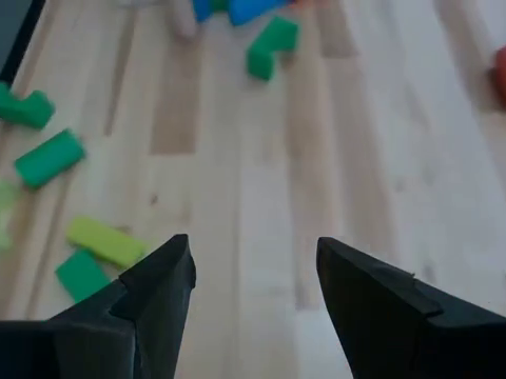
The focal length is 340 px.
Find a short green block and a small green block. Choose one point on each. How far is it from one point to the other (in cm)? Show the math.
Short green block: at (30, 112), depth ≈ 34.8 cm
Small green block: at (258, 58), depth ≈ 34.5 cm
Offset across the image ≈ 24.0 cm
Depth offset = 34.8 - 34.5 = 0.3 cm
Straight-line distance = √(offset across the image² + depth offset²) = √(24.0² + 0.3²) = 24.0 cm
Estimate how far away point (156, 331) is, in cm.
7.4
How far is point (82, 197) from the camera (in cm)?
32.5
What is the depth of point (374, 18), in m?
0.386
